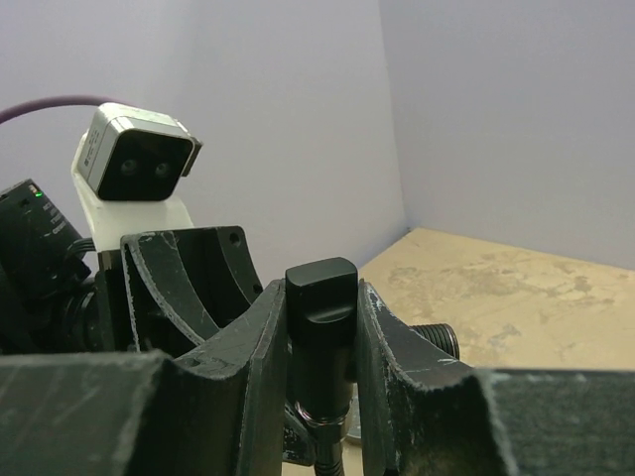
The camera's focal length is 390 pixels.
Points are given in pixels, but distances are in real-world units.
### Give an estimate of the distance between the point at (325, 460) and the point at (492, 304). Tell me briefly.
My estimate is 59.6cm.

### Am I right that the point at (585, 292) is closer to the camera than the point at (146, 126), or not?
no

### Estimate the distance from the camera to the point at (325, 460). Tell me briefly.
It's 15.3cm away.

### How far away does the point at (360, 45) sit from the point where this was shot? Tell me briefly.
It's roughly 79.2cm from the lens.

